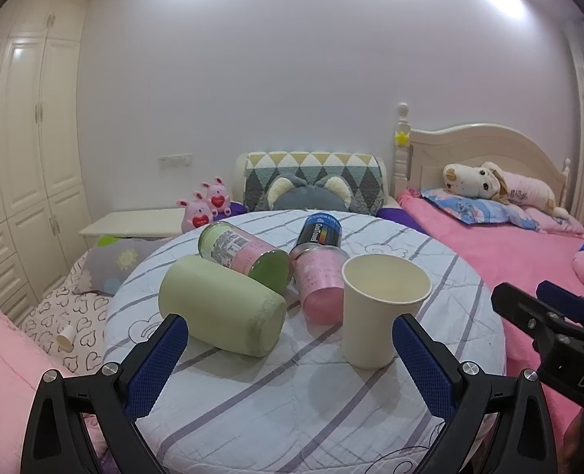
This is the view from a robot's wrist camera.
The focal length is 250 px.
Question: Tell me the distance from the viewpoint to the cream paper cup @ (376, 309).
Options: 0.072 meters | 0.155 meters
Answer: 0.155 meters

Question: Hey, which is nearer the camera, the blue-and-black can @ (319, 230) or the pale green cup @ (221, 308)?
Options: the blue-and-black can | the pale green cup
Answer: the pale green cup

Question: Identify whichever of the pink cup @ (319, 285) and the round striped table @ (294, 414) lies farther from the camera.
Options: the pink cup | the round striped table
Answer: the pink cup

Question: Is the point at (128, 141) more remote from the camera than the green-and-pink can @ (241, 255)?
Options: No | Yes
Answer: Yes

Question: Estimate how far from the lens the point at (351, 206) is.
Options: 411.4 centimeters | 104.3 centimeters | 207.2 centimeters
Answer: 104.3 centimeters

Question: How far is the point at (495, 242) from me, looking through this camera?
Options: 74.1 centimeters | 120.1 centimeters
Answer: 74.1 centimeters

